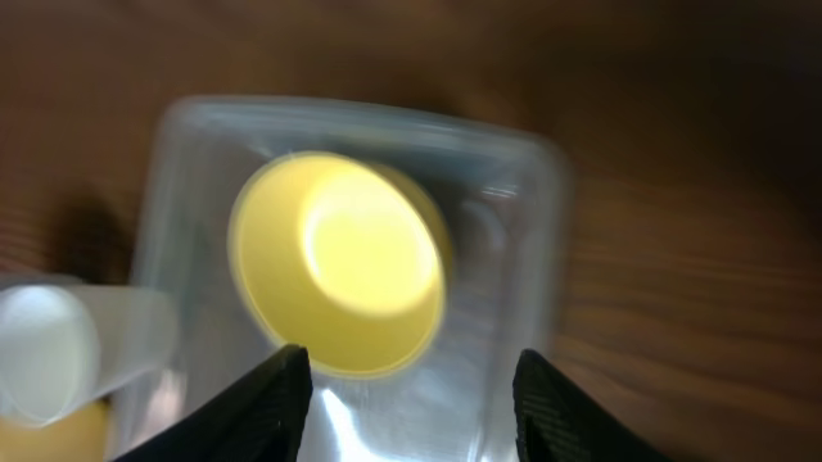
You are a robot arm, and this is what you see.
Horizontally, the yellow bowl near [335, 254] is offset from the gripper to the left.
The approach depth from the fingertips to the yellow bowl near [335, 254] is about 13.7 centimetres.
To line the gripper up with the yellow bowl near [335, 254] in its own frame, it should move 4.1 centimetres left and 4.0 centimetres down.
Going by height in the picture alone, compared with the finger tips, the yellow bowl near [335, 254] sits higher.
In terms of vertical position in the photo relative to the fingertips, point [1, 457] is further down.
